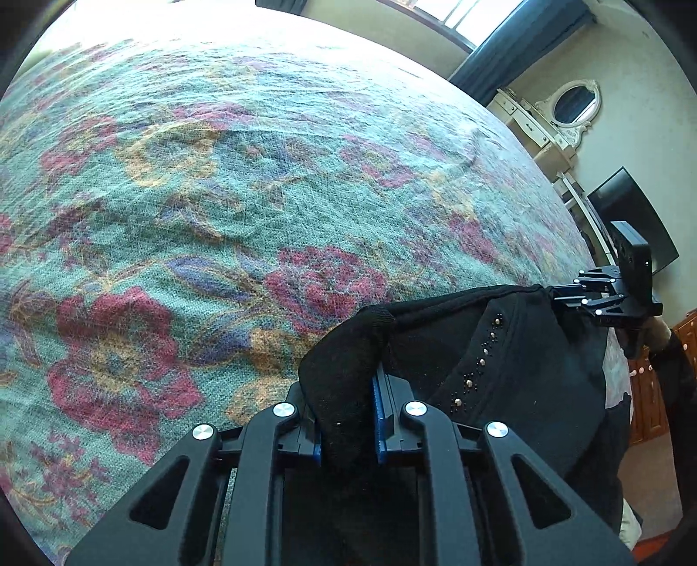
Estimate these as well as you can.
How far is the floral blanket at 217,196 from me, looking through this camera? Use inches. -> The camera depth at the floral blanket at 217,196 is 5.3 inches.
In terms of distance from the camera, does the point at 353,173 exceed the point at 310,245? -> yep
Can you tell how far the point at 285,361 is from the camera? Use inches. -> The camera is separated from the point at 285,361 by 4.4 inches.
i need the depth for the point at 444,229
Use inches. -> The distance from the camera to the point at 444,229 comes out to 8.6 inches.
What's the depth to the point at 350,178? Use inches. -> Seen from the camera, the point at 350,178 lies at a depth of 7.6 inches.
How much distance separates the camera from the point at 383,291? Use inches. -> From the lens, the point at 383,291 is about 6.1 inches away.
What's the length of the vector from the floral blanket at 217,196 to the point at 310,245? Use inches. -> The floral blanket at 217,196 and the point at 310,245 are 2.5 inches apart.
